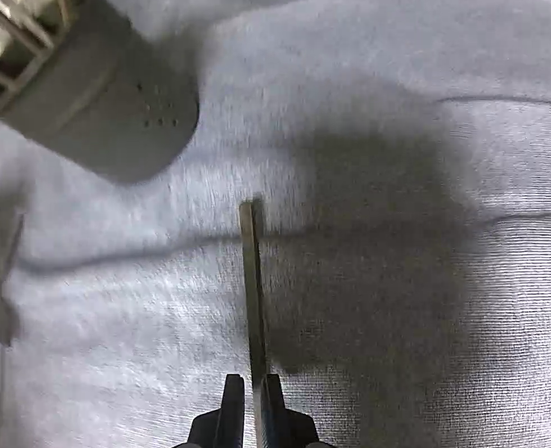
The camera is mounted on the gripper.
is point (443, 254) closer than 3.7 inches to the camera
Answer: no
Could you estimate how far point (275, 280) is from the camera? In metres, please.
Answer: about 0.161 metres
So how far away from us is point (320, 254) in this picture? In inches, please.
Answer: about 6.3 inches
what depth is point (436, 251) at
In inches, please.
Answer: about 5.8 inches
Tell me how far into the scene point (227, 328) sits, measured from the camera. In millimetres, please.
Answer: about 160 millimetres
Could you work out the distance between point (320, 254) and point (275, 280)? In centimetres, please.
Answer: about 2.5 centimetres
